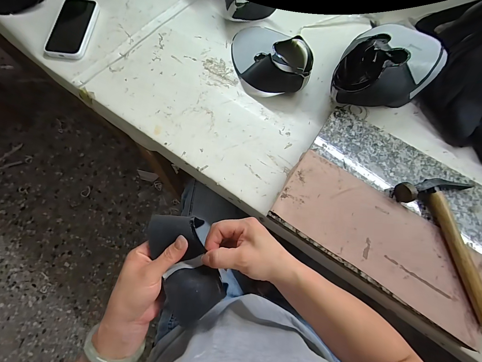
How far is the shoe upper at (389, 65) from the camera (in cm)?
46.8
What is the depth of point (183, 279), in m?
0.27
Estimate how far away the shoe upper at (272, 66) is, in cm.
49.9
